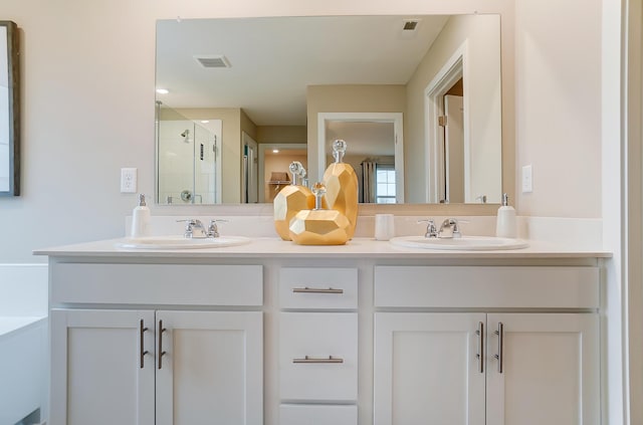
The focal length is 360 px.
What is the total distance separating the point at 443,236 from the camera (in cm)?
146

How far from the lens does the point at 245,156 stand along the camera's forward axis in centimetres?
165

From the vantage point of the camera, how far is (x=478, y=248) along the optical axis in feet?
3.65

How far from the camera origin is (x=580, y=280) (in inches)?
41.6

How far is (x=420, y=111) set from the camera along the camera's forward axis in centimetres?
163

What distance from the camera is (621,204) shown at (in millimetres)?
1015

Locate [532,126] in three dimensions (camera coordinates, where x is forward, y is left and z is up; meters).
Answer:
(1.48, -0.88, 0.36)

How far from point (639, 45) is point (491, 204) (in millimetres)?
761

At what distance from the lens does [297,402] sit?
110 centimetres

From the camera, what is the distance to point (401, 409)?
3.53ft

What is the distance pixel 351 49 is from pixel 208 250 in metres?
1.11

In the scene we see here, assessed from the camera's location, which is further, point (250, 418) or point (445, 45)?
point (445, 45)

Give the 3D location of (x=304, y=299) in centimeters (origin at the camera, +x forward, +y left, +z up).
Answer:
(110, 5, -27)

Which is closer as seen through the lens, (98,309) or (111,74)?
(98,309)

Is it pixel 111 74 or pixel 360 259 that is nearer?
pixel 360 259

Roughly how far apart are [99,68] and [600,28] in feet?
6.52

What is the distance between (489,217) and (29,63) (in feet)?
7.34

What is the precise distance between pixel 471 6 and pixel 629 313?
1.38 m

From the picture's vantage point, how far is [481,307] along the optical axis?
1.07 m

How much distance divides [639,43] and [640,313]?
757 millimetres

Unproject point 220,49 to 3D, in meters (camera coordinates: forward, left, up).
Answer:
(1.64, 0.46, 0.75)
